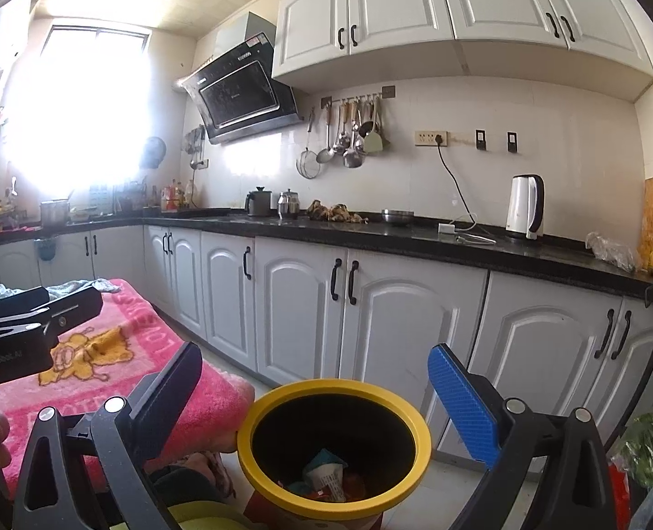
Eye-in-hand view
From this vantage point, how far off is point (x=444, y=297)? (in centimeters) It's about 65.6 cm away.
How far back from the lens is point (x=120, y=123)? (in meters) Depth: 1.708 m.
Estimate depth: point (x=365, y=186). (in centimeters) About 133.9 cm from the camera.
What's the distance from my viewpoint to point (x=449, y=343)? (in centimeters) Point (x=449, y=343) sits about 66.0 cm away.
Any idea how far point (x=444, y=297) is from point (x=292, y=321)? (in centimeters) Somewhere around 53.4 cm.
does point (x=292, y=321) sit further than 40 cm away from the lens Yes
